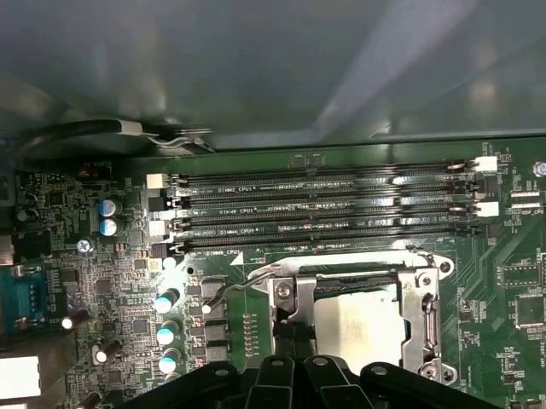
> distance from camera to the cpu at (x=367, y=324), in centimetres?
Approximately 16.3 cm.
> Which is closer to where the photo was taken from, the spot at pixel (x=76, y=63) or the spot at pixel (x=207, y=261)?
Should be the spot at pixel (x=76, y=63).
> Estimate how far from the lens the spot at pixel (x=101, y=75) is. [centimetres]
That's 8.0 cm.
> How far does the spot at pixel (x=27, y=290) lie from the point of view of this shot, in centimetres?
It's 15.8 cm away.
> How far away does the spot at pixel (x=473, y=139) sit from the point where this was shot, in centimetres?
About 16.9 cm.
> Range to the spot at pixel (x=368, y=204), in centimetres?
Close to 16.7 cm.
> Give me the depth of the spot at pixel (x=505, y=342). [centimetres]
Maybe 17.4 cm.
